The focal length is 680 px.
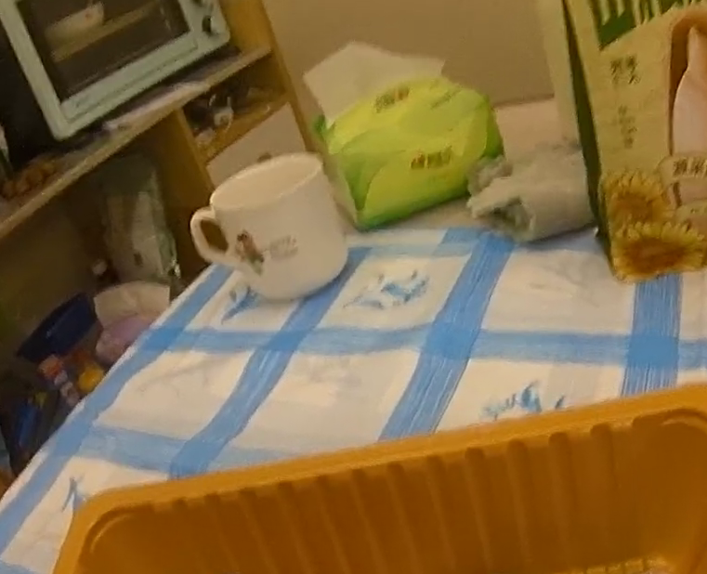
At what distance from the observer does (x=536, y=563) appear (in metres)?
0.252

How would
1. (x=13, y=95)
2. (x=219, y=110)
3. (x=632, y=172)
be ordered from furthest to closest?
1. (x=219, y=110)
2. (x=13, y=95)
3. (x=632, y=172)

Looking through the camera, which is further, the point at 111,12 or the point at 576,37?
the point at 111,12

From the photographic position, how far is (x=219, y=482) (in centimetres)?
26.5

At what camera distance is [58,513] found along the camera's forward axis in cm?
37.7

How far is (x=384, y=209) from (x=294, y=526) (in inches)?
13.06

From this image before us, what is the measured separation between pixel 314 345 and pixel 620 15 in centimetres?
27.2

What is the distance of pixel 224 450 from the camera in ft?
1.250

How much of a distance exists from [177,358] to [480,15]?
0.867 metres

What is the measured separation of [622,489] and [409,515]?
3.24 inches

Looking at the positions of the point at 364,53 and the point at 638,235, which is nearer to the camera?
the point at 638,235

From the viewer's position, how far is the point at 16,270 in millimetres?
1229

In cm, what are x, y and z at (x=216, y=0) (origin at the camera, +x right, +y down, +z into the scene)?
(-25.7, -55.5, 123.3)

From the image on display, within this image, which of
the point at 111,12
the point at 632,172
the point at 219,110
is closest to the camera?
the point at 632,172

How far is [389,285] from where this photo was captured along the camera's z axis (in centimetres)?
48.4

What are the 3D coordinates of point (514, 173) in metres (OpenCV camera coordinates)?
(0.122, -0.090, 0.523)

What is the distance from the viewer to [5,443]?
861 millimetres

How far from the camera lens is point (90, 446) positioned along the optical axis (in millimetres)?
427

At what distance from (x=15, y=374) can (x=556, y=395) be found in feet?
3.131

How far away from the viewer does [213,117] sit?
3.974 ft

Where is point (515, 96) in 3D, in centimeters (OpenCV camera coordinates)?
(27.3, -33.8, 115.5)

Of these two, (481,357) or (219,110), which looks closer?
(481,357)

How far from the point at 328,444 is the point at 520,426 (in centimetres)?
14.5
